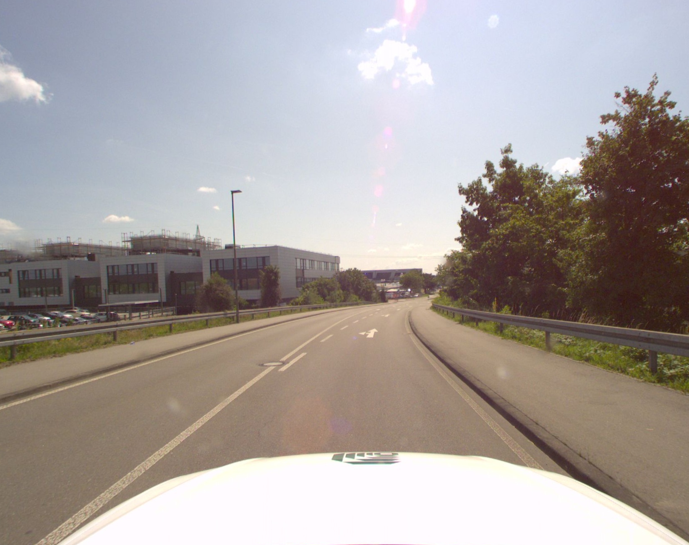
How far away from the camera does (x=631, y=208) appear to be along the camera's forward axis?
10968mm

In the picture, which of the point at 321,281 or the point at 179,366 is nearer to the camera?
the point at 179,366

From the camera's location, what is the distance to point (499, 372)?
23.8ft

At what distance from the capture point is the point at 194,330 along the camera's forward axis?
62.9 ft

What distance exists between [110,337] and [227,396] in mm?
10264

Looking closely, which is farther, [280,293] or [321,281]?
[321,281]

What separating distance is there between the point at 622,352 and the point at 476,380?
334cm

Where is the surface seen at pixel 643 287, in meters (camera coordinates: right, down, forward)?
(7.83, 0.42, 10.36)

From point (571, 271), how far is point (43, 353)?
1544 cm

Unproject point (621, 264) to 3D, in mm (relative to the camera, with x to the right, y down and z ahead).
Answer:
(7677, -198, 11019)

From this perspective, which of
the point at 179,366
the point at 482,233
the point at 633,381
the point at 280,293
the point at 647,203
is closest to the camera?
the point at 633,381

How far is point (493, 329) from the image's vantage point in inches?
615

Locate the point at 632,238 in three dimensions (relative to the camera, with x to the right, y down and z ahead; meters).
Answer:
(8.65, -0.98, 11.98)

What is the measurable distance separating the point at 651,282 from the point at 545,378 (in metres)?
6.07

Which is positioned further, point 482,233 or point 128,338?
point 482,233

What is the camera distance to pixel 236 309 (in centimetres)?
2924

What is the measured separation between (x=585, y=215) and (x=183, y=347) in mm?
12247

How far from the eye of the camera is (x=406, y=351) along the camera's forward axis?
11.5 metres

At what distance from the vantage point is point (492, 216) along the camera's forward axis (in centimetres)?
2546

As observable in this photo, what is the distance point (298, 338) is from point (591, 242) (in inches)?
407

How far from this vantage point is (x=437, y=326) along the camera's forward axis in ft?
64.0

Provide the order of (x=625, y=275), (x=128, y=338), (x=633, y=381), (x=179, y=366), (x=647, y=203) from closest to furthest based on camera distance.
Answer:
(x=633, y=381) < (x=179, y=366) < (x=647, y=203) < (x=625, y=275) < (x=128, y=338)

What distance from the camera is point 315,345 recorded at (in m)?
13.5
